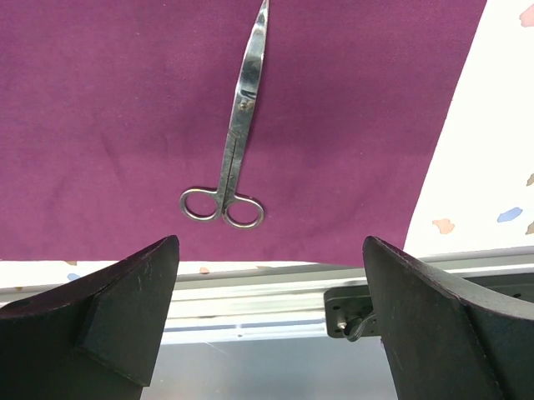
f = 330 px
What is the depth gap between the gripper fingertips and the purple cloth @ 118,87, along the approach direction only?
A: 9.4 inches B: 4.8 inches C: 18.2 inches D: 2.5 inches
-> D
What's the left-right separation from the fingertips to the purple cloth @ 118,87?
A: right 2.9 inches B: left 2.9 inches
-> B
